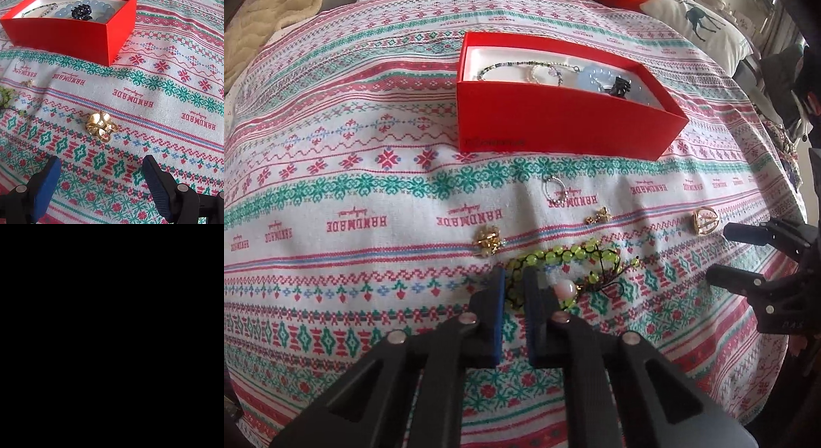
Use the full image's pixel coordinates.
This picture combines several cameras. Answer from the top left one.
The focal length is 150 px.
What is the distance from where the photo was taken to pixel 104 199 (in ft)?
0.345

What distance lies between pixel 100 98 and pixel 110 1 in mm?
138

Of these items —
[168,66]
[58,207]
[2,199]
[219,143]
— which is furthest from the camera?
[168,66]

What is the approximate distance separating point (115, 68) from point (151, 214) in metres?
0.147

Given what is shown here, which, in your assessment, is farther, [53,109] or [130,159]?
[53,109]

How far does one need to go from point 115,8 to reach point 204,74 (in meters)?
0.136

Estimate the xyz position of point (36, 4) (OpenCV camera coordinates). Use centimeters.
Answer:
(-12.3, -18.5, 18.9)

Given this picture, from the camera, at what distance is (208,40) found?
184 mm

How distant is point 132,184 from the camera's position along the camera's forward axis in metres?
0.114

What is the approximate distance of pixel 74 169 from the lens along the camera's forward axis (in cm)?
11.7

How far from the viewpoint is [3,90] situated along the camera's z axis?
0.159 metres

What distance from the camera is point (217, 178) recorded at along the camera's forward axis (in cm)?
11.2

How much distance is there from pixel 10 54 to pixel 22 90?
80 millimetres

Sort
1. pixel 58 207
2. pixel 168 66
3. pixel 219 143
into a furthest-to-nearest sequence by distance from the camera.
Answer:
pixel 168 66
pixel 219 143
pixel 58 207

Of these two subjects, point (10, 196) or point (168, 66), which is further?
point (168, 66)

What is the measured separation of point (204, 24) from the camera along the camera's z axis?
0.198 meters

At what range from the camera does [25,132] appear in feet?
0.452

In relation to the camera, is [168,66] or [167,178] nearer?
[167,178]

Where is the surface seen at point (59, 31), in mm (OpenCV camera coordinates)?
(-55, -88, 142)

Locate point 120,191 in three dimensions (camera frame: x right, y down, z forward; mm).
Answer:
(8, 63, 111)

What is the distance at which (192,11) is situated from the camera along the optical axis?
21.8cm

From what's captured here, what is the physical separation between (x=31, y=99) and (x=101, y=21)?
0.118 meters
